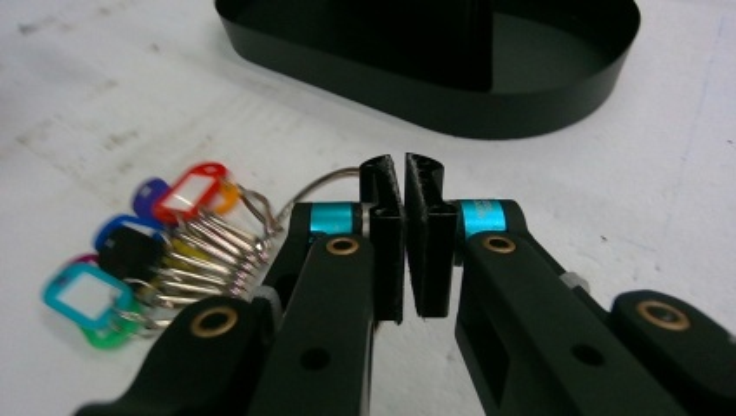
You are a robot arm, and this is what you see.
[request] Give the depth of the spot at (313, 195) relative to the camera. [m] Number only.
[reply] 0.191
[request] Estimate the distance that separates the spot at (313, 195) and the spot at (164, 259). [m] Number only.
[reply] 0.073
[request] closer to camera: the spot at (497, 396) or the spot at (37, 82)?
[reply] spot at (497, 396)
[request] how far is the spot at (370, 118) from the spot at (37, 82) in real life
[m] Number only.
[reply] 0.281
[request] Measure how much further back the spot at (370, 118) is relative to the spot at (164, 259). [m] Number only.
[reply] 0.056
